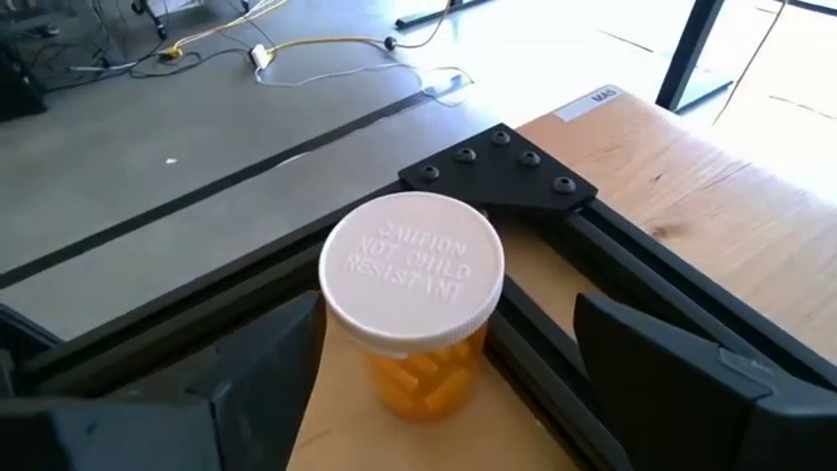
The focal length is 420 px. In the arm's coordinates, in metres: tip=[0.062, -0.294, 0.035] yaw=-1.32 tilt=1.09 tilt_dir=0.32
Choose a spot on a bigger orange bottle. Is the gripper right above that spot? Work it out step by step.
Bigger orange bottle: pixel (412, 308)
Where the gripper would land: (455, 304)
Offset right in the image ~ -0.009 m
Offset up in the image ~ -0.011 m
Image right, in the arm's axes = (cos(yaw), sin(yaw)) = (cos(-1.32), sin(-1.32)) = (0.248, -0.969)
Image up, in the arm's axes = (-sin(yaw), cos(yaw)) = (0.969, 0.248)
Move = offset right * image right + offset up * image up = -0.009 * (0.248, -0.969) + (-0.011) * (0.969, 0.248) = (-0.013, 0.006) m
Goal = tip + move = (0.062, -0.294) + (-0.013, 0.006) = (0.049, -0.288) m
Distance to move = sqrt((-0.013)**2 + 0.006**2) = 0.014 m
Lined up (within 0.02 m)? 0.014 < 0.02, so yes
